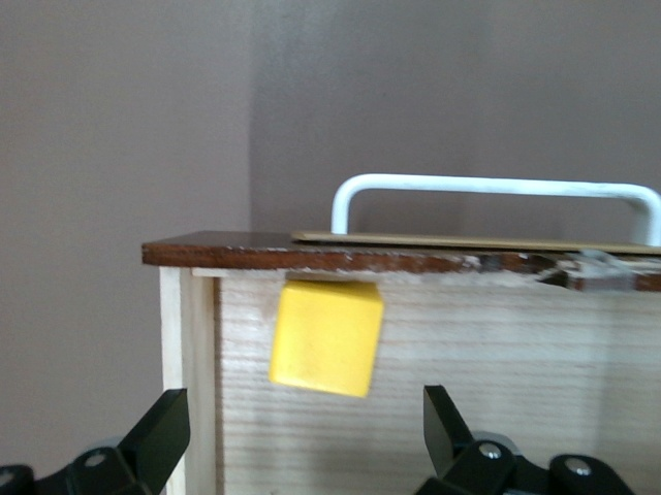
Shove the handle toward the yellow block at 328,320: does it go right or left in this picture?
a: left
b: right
a
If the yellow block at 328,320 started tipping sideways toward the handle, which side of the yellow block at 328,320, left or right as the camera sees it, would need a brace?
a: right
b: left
a
